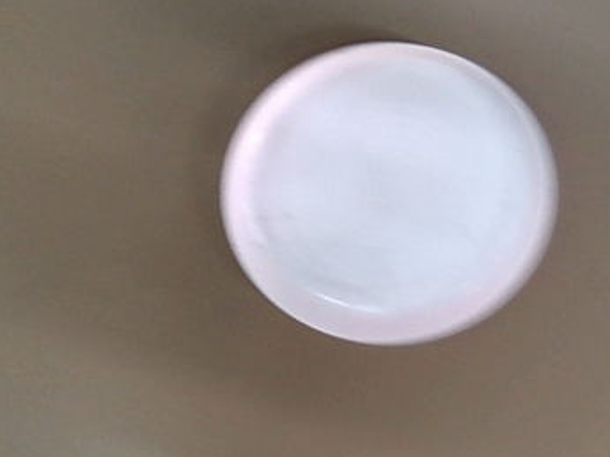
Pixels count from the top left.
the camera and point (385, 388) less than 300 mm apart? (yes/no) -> No
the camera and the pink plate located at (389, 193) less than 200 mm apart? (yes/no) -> No
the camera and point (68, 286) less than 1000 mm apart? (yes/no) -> Yes
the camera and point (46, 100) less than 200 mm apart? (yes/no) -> No
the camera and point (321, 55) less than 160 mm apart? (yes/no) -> No
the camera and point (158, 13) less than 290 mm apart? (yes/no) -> No
